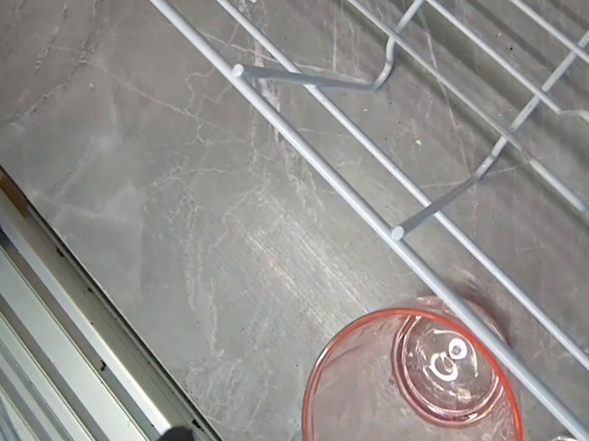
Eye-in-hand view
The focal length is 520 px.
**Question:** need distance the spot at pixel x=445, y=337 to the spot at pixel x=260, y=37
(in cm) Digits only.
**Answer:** 19.5

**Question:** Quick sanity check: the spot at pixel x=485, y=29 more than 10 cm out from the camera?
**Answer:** Yes

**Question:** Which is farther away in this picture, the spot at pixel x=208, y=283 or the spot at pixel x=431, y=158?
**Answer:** spot at pixel x=208, y=283

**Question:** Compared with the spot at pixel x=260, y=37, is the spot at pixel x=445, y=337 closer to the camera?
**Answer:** Yes

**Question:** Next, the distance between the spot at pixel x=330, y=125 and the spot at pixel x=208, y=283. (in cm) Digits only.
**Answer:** 11.7

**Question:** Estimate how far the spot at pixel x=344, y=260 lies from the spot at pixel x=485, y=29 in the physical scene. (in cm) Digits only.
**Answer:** 14.4

